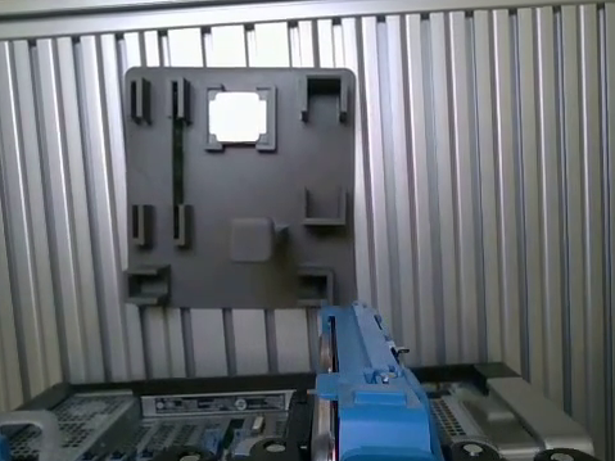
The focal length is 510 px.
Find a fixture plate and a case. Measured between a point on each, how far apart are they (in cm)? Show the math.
Fixture plate: pixel (240, 254), depth ≈ 32.4 cm
Case: pixel (100, 433), depth ≈ 37.8 cm
Gap in the image plane ≈ 17.5 cm
Depth gap = 37.8 - 32.4 = 5.4 cm
Straight-line distance = sqrt(gap in the image plane^2 + depth gap^2) = sqrt(17.5^2 + 5.4^2) = 18.3 cm
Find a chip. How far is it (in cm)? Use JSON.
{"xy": [238, 116], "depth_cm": 44.1}
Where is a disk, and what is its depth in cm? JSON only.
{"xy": [374, 421], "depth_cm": 11.2}
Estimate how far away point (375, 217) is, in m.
0.465
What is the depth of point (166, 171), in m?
0.454
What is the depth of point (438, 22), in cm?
45.6
